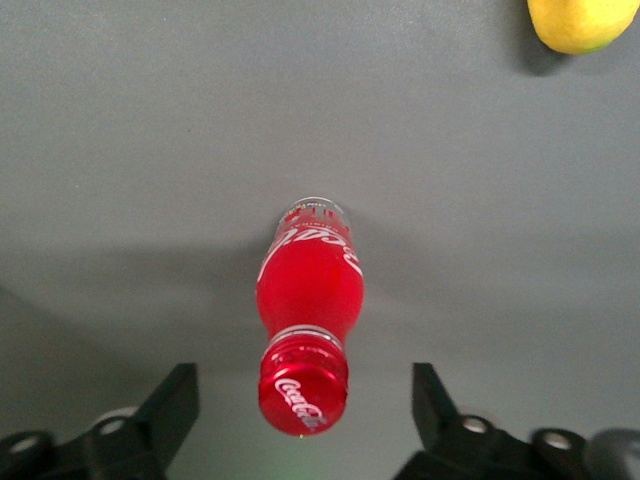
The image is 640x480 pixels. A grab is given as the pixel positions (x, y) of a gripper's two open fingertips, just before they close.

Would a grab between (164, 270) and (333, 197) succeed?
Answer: No

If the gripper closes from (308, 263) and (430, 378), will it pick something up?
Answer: No

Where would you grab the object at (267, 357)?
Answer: [[251, 282], [369, 395]]

